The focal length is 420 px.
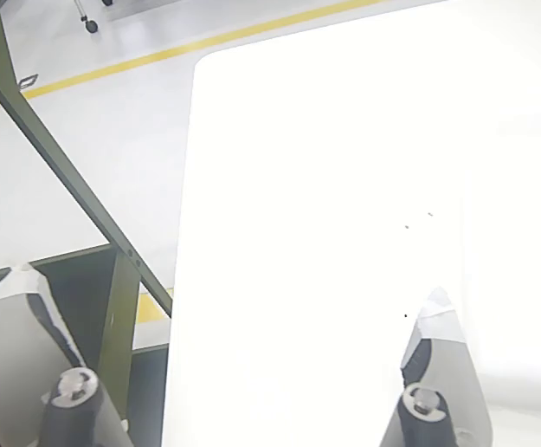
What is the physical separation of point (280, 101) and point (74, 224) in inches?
50.72

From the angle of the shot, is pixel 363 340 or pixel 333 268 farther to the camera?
pixel 333 268

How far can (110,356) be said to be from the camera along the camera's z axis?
508 millimetres

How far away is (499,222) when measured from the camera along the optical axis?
32.9cm

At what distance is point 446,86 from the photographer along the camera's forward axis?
1.516 feet

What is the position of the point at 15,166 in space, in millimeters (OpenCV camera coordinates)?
(-1168, -262, 1904)

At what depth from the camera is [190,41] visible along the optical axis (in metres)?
2.251

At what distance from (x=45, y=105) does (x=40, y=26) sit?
43.29 inches

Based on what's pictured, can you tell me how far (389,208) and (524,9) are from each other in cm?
35.1

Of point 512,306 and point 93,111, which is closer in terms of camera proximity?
point 512,306

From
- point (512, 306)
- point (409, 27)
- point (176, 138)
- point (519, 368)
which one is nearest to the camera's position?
point (519, 368)

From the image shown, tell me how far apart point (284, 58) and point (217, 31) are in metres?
1.878

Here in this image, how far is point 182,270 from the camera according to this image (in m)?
0.368

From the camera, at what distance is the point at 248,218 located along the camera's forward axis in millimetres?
392

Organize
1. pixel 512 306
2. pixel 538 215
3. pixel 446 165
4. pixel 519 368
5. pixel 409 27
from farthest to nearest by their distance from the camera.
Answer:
pixel 409 27 → pixel 446 165 → pixel 538 215 → pixel 512 306 → pixel 519 368

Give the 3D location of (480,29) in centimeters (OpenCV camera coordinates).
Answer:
(24.4, -22.4, 51.6)

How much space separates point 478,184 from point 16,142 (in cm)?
222.8

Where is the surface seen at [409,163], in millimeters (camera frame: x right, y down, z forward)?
(129, -55, 398)

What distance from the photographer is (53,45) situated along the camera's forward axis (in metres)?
2.647

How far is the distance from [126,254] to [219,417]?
39.1 cm

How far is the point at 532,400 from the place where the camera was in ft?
0.803

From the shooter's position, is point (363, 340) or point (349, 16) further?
point (349, 16)

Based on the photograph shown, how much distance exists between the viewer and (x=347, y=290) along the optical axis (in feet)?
1.057
